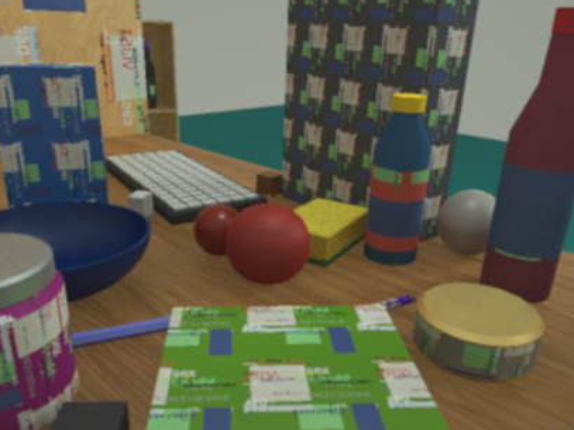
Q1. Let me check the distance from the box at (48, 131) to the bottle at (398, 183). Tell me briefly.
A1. Close to 32.7 centimeters.

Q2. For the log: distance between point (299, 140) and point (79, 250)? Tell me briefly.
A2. That's roughly 29.8 centimeters.

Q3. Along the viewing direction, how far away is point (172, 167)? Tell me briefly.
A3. It's 77.7 centimeters away.

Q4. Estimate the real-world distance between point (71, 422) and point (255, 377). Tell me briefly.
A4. Just about 10.0 centimeters.

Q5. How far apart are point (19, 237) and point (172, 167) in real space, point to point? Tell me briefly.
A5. I get 48.2 centimeters.

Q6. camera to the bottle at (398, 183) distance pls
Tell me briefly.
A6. Depth: 48.6 centimeters.

